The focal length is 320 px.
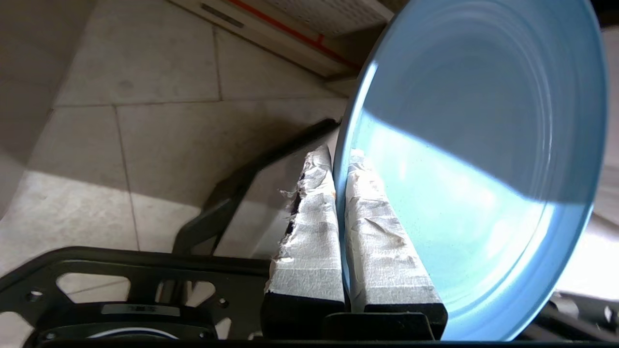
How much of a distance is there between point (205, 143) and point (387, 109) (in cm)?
52.8

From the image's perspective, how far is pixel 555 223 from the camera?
193 mm

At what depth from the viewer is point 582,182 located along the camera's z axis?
187 mm

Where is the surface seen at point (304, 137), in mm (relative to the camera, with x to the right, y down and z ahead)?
(-9, -61, 466)

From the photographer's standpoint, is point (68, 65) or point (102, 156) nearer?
point (68, 65)

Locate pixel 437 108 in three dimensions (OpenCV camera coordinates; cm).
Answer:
(6.6, -3.7, 16.1)

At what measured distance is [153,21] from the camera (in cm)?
53.9

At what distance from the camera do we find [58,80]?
44.3cm

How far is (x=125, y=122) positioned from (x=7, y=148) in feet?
0.617

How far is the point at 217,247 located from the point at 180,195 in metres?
0.219

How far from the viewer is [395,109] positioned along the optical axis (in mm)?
150

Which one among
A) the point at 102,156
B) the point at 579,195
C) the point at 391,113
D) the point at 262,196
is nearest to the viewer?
the point at 391,113

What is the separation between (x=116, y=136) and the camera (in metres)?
0.552

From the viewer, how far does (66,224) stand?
1.776ft

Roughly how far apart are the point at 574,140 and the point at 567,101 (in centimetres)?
2.5

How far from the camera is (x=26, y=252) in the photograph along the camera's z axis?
526mm

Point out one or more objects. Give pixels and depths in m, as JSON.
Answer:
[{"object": "light blue dish", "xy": [483, 145], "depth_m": 0.179}, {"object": "tiled floor", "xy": [145, 121], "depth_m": 0.566}]

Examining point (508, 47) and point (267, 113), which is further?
point (267, 113)
